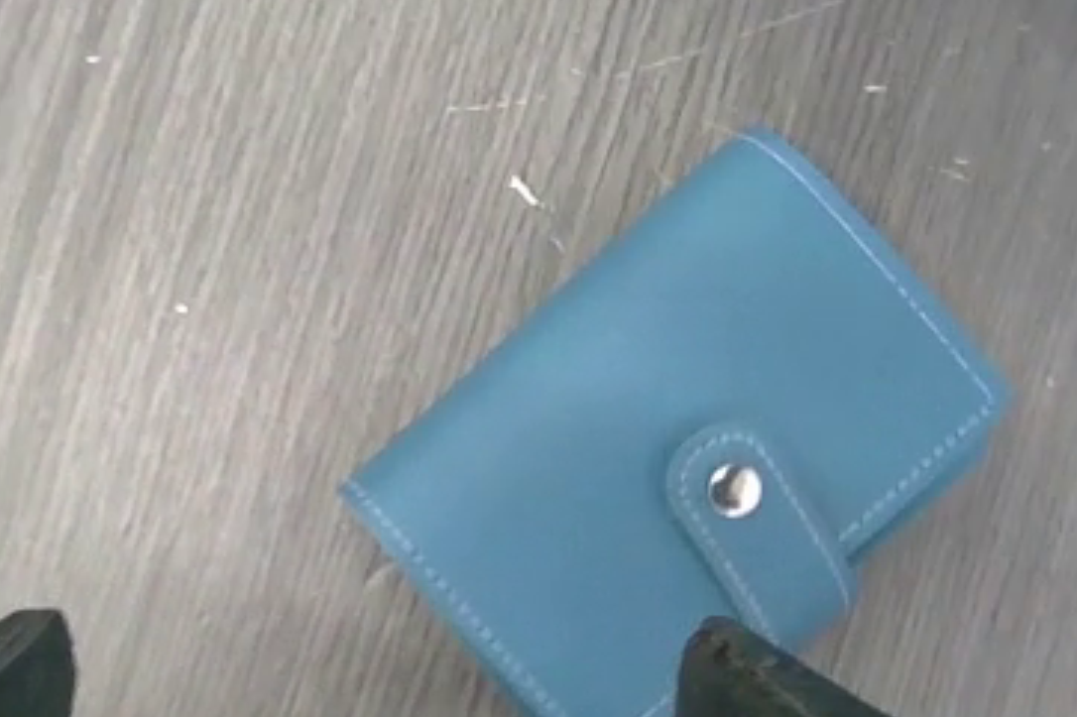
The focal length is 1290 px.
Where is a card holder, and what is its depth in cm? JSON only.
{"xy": [742, 397], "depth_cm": 23.1}
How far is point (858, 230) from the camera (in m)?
0.232
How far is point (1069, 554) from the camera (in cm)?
25.2
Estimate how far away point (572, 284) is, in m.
0.238
